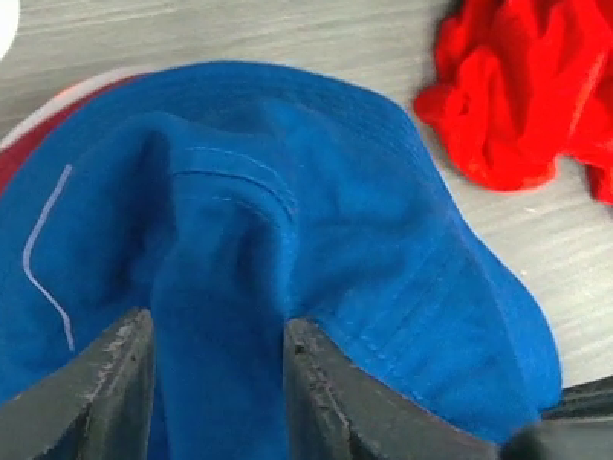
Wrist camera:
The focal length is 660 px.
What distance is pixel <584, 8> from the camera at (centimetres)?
About 46.4 cm
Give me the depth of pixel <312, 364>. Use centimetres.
About 11.0 cm
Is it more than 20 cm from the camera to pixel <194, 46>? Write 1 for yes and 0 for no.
1
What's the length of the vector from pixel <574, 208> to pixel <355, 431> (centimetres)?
About 57.9 cm
